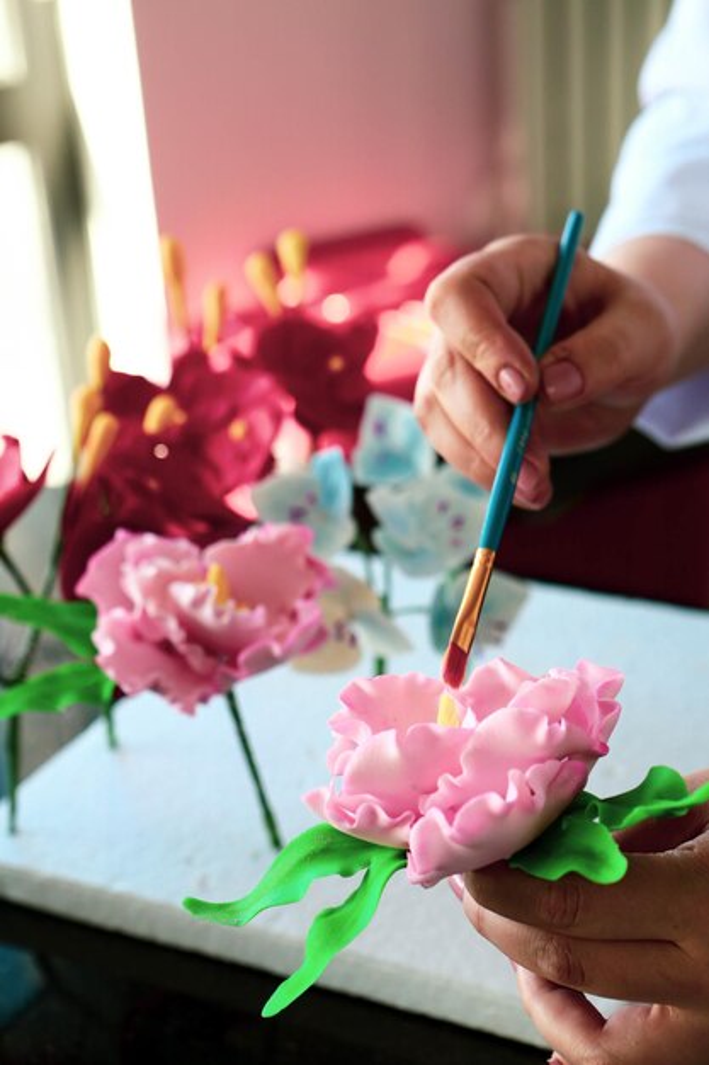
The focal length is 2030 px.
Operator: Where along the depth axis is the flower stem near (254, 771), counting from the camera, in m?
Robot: Around 0.825 m.
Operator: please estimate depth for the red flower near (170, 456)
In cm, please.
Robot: Its depth is about 86.2 cm.
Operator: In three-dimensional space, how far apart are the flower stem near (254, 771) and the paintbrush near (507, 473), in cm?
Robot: I get 19.0 cm.
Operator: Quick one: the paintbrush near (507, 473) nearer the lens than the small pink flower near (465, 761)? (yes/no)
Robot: No.
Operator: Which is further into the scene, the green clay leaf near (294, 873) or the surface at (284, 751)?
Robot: Looks like the surface at (284, 751).
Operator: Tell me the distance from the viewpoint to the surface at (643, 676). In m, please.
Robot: About 0.968 m.
